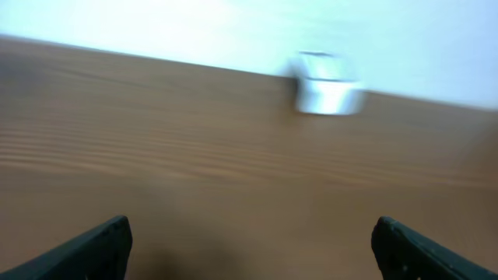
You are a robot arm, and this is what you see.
(1) delta depth the blurred scanner at 327,86 vs point 335,204? Round it. Tell me briefly.
Solution: 6 inches more distance.
(2) i need the depth for point 351,22
Round it. Tell me briefly.
Solution: Close to 22 inches.
(3) How far does the camera sit from point 461,20? Round it. Answer in a sentence.
Solution: It's 24 inches away.
(4) Is point 407,171 more in the foreground than point 315,42? Answer yes or no.
Solution: Yes
(5) What's the z-distance of point 201,51 from the camera? Round it. Tell me briefly.
Solution: Depth: 21 inches.
(6) Depth of point 265,88 from the viewer? Round it. Tell me briefly.
Solution: Close to 21 inches.
